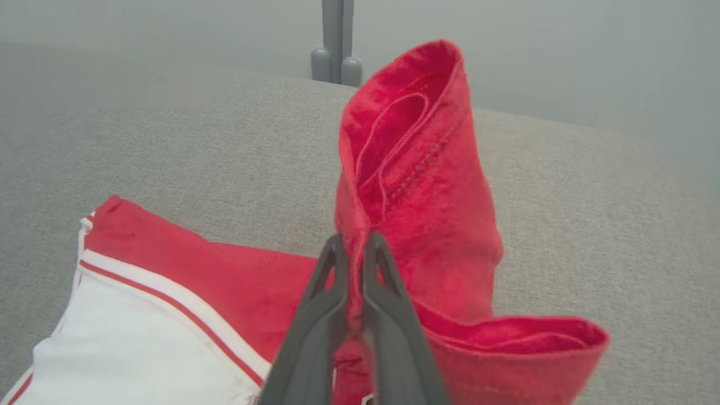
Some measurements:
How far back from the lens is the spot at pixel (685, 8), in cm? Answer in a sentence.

Seen from the camera, the spot at pixel (685, 8) lies at a depth of 51.0 cm.

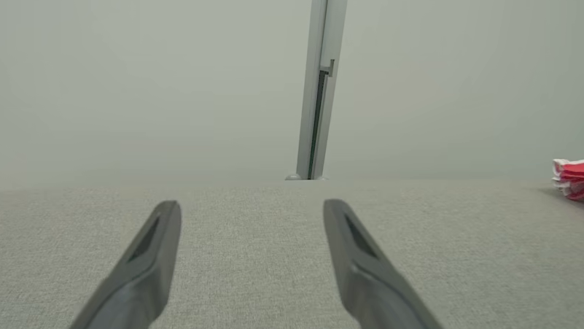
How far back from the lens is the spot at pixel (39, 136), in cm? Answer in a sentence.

Seen from the camera, the spot at pixel (39, 136) lies at a depth of 71.5 cm.

